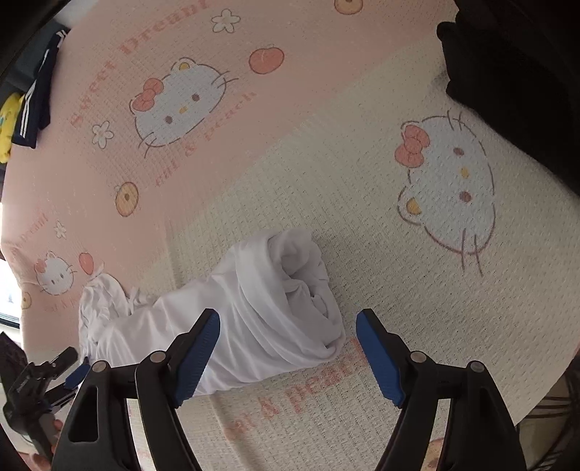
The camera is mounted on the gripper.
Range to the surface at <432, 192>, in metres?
Roughly 0.153 m
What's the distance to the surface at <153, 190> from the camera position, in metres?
Roughly 0.334 m
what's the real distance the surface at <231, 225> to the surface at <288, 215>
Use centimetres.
Roughly 6.9 cm
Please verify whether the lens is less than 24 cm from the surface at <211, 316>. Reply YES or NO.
YES
